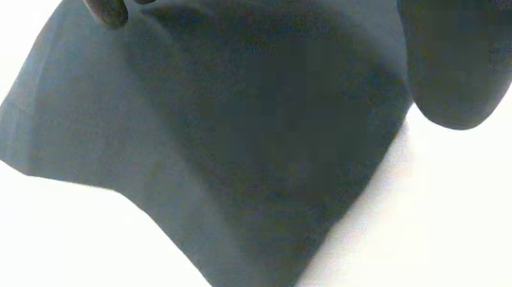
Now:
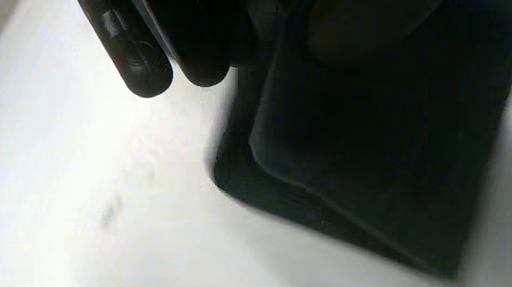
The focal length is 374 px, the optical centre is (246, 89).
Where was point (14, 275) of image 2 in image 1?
out of view
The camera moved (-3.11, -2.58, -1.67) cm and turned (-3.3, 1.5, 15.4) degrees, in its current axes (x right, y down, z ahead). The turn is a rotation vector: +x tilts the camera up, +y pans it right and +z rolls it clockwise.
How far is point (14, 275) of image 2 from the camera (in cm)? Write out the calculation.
Match in image 1: out of view, so can't triangulate
Depth ~ 36.3 cm
